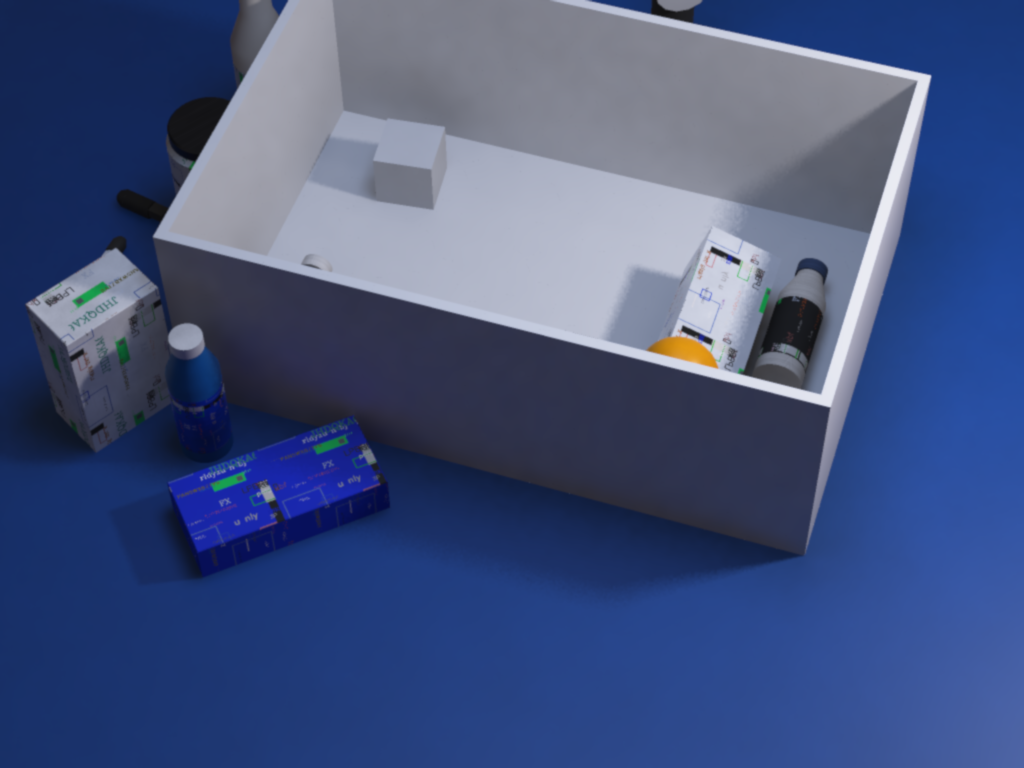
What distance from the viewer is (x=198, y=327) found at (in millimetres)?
1906

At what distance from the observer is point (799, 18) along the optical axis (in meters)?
2.36

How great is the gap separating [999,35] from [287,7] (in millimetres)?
790

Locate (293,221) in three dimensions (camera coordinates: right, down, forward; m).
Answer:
(-0.219, -0.163, 2.185)

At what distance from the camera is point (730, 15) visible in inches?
93.14

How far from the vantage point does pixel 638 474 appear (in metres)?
1.93

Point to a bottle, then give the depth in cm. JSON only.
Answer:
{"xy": [197, 396], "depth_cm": 192.9}

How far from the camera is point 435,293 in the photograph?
2.13 m

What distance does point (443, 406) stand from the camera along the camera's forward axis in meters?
1.94

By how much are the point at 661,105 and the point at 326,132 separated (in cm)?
35.8

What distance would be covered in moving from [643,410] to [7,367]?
63.8 cm

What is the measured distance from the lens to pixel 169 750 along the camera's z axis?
1.83m

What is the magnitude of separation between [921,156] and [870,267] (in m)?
0.42

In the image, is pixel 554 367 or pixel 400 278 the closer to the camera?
pixel 554 367

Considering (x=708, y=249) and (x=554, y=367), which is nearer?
(x=554, y=367)

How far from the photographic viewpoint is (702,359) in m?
1.88

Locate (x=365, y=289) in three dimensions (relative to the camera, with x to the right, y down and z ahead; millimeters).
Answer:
(-124, -80, 1846)

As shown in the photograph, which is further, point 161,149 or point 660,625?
point 161,149
